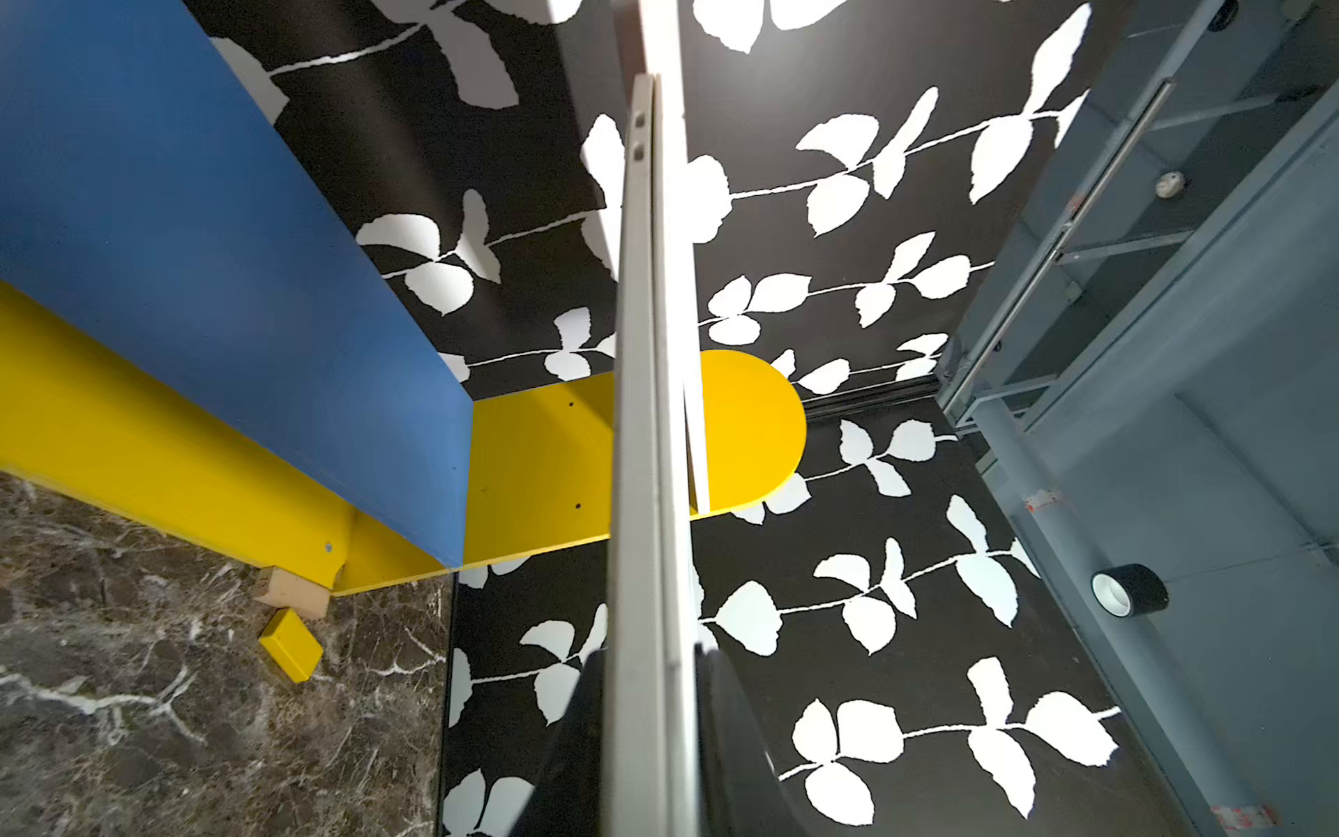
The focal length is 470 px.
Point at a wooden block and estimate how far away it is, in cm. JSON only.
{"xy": [281, 588], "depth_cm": 41.9}
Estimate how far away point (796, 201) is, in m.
0.577
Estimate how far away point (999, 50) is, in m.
0.483
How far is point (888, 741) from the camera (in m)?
0.665
